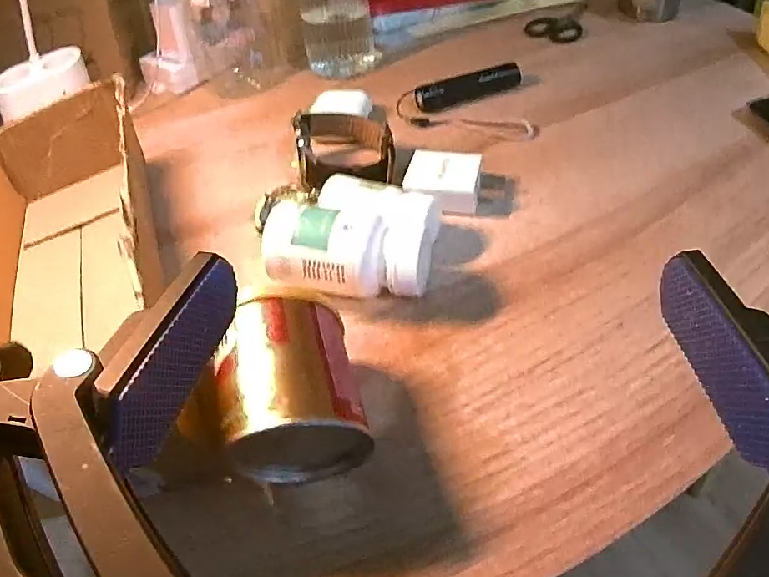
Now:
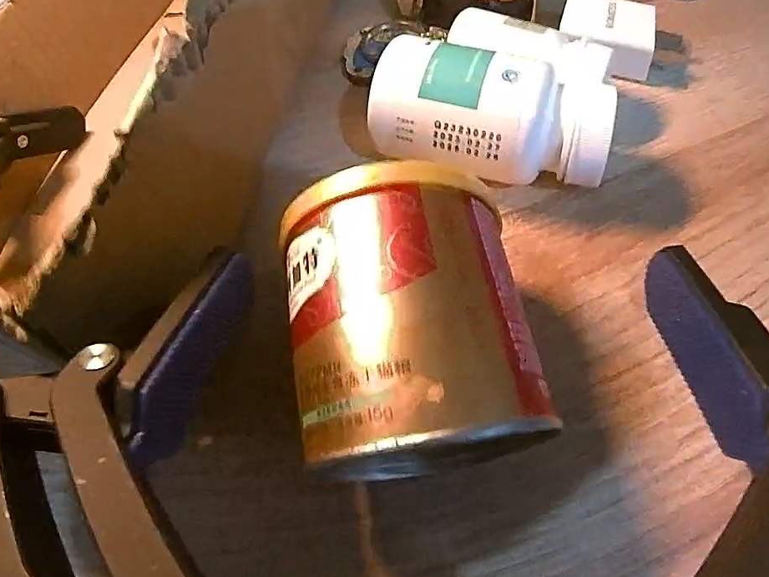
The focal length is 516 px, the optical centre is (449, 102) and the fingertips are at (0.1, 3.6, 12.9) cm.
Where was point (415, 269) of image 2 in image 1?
[277, 341]
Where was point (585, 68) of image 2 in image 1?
[408, 216]
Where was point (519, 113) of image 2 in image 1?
[354, 251]
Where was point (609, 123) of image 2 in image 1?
[415, 253]
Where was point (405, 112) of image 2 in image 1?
[283, 253]
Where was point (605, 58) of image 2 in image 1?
[427, 205]
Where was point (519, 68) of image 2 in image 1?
[353, 222]
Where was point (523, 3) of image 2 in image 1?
[381, 165]
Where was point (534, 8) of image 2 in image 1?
[389, 168]
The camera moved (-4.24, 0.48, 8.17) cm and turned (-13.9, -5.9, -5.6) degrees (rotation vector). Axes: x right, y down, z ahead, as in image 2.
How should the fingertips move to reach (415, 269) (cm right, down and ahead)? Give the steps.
Match in image 1: (277, 341)
Lens distortion: too large to triangulate
Estimated depth: about 9.3 cm
Right of the camera = (x - centre x) * depth / focal length = (415 - 449) * 9.3 / 516 = -0.6 cm
Down from the camera = (y - centre y) * depth / focal length = (269 - 102) * 9.3 / 516 = 3.0 cm
From the fingertips = (right, down, depth) - fingertips = (-0.6, 3.0, 9.3) - (0.1, 3.6, 12.9) = (-0.7, -0.6, -3.6) cm
Would closing now pinch that exact spot? maybe
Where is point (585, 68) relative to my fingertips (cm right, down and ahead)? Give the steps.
Match in image 1: (408, 216)
Lens distortion: small
Corrected for the turn = (408, 216) rotated by (13.9, 5.9, 5.6) degrees = (457, 87)
Shift in x = 457 - 585 = -128 px
Pixels from centre = 457 - 449 = 8 px
Depth = (focal length * move right - pixels from centre * move ahead) / shift = (516 * (-4.24) - 8 * 8.17) / (-128) = (-2187.84 - 65.36) / (-128) = -2253.2 / (-128) = 17.6 cm
Right of the camera = (x - centre x) * depth / focal length = (585 - 449) * 17.6 / 516 = 4.6 cm
Down from the camera = (y - centre y) * depth / focal length = (68 - 102) * 17.6 / 516 = -1.2 cm
From the fingertips = (right, down, depth) - fingertips = (4.6, -1.2, 17.6) - (0.1, 3.6, 12.9) = (4.5, -4.8, 4.7) cm
Would closing now pinch that exact spot? no
